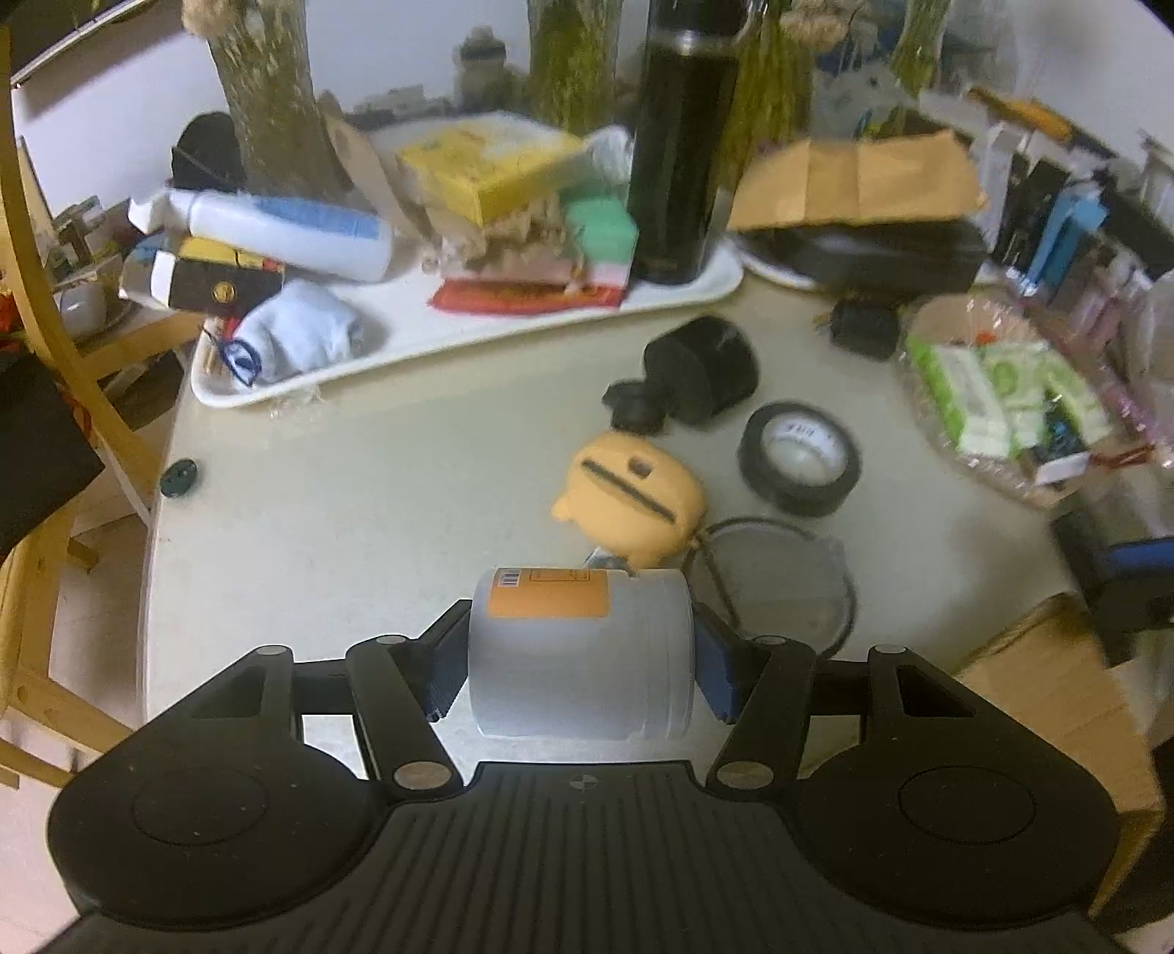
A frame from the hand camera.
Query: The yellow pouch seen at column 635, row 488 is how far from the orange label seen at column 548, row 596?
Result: I get 11.3 centimetres.
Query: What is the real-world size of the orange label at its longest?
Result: It measures roughly 3.2 centimetres.
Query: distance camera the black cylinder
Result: Close to 27.6 centimetres.
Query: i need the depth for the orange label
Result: Close to 14.1 centimetres.
